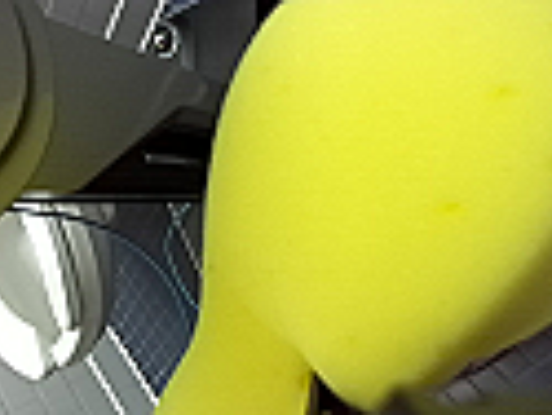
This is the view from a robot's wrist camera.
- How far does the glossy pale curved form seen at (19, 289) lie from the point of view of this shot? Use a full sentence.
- The camera sees the glossy pale curved form seen at (19, 289) at a depth of 73.3 centimeters.
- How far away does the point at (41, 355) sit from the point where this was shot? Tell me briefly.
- The point at (41, 355) sits 65.3 centimeters from the camera.
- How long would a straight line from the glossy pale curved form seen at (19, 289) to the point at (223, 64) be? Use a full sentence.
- The real-world distance between the glossy pale curved form seen at (19, 289) and the point at (223, 64) is approximately 57.0 centimeters.
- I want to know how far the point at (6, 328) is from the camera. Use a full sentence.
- The camera sees the point at (6, 328) at a depth of 70.1 centimeters.
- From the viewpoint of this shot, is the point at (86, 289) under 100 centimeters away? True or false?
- True.
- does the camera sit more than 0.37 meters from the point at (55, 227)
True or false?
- True.
